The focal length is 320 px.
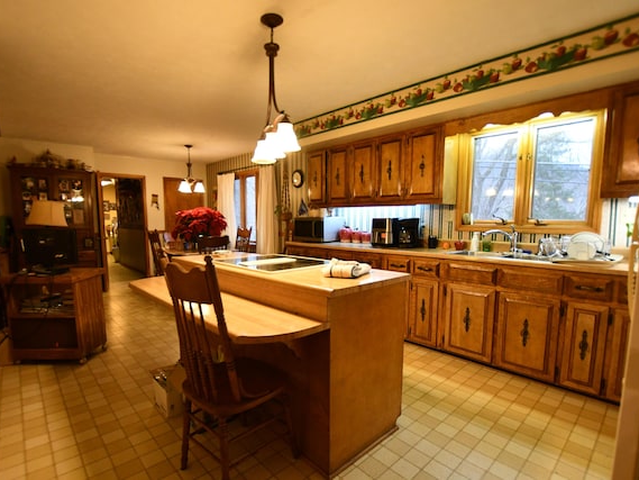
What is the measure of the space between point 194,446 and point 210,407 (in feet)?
2.04

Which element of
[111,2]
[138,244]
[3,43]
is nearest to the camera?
[111,2]

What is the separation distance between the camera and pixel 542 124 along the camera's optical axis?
2851mm

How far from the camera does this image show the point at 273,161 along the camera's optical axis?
2102 millimetres

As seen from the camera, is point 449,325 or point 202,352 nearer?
point 202,352

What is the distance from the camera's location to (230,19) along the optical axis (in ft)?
6.27

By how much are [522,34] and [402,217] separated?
6.58 feet

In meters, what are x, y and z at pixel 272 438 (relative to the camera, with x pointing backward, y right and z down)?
(-1.85, -0.28, 1.16)

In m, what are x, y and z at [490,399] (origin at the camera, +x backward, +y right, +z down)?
(-2.29, 1.21, 1.13)

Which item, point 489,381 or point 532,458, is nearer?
point 532,458

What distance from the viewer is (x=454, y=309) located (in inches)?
113

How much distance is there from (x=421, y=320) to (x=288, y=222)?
2.54 metres

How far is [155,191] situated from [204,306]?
18.3 feet

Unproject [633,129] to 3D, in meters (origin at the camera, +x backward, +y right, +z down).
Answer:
(-2.17, 2.08, -0.73)

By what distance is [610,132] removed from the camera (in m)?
2.28

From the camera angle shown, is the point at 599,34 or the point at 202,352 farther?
the point at 599,34

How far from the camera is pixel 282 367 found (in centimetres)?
181

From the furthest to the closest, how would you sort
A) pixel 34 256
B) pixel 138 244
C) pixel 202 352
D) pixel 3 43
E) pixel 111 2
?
1. pixel 138 244
2. pixel 34 256
3. pixel 3 43
4. pixel 111 2
5. pixel 202 352

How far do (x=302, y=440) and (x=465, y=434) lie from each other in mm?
995

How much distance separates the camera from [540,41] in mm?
2263

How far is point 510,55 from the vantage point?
96.2 inches

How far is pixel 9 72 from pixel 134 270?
18.1ft

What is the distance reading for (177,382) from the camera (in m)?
1.95
